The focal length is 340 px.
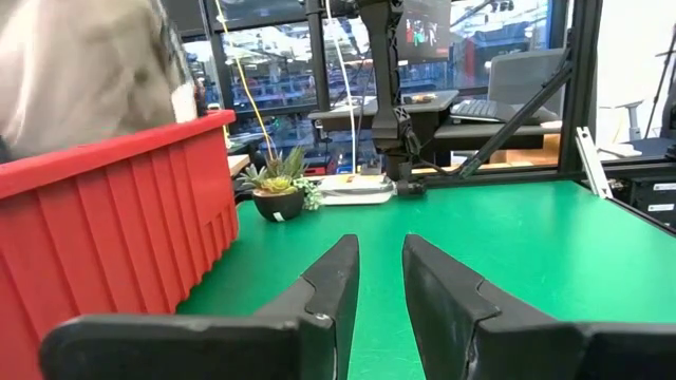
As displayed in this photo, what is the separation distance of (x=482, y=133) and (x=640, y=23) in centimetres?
255.9

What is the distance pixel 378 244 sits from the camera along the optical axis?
528 millimetres

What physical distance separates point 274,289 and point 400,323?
0.561 feet

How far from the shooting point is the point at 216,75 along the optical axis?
336.4 cm

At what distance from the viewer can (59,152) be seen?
239mm

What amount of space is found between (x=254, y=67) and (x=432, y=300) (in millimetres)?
3781

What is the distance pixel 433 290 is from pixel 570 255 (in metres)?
0.466

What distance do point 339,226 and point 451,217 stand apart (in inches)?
7.70

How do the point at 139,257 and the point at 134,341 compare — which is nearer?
the point at 134,341

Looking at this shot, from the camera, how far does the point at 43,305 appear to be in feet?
0.749

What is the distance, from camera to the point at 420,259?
0.276ft

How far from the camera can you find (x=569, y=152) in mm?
702

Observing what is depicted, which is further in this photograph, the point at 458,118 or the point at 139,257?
the point at 458,118

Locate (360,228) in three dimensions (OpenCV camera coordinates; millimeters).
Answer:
(34, 60, 589)

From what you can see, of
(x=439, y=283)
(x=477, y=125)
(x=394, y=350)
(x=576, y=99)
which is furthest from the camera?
(x=477, y=125)

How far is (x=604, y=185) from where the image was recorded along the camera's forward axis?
61.6cm

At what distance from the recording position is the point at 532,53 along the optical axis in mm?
1700

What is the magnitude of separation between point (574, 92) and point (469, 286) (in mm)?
762

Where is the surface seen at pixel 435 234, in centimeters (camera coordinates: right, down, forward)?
(14.9, 6.5, 53.9)

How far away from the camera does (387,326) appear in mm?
356

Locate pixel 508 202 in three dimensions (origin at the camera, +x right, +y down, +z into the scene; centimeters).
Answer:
(31.2, 1.6, 63.3)

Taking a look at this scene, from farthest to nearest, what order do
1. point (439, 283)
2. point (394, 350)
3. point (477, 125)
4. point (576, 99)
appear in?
point (477, 125), point (576, 99), point (394, 350), point (439, 283)

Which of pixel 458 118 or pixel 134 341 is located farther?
pixel 458 118
